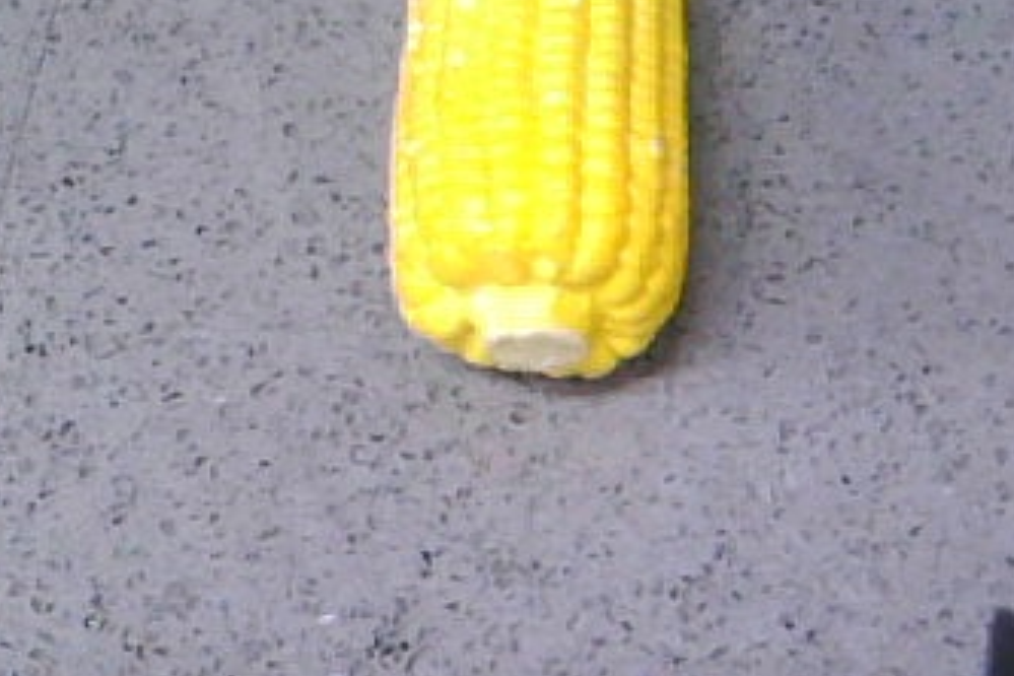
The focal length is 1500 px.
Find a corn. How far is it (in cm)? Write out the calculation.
Location: (537, 28)
Edge pixels: (406, 28), (686, 28)
Apparent span = 686 - 406 = 280 px
Physical span ≈ 5.0 cm
Depth = focal length × physical span / apparent span = 1500 × 5.0 / 280 = 26.8 cm
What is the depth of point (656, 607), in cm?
25.0
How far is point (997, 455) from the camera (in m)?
0.262
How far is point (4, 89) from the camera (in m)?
0.304
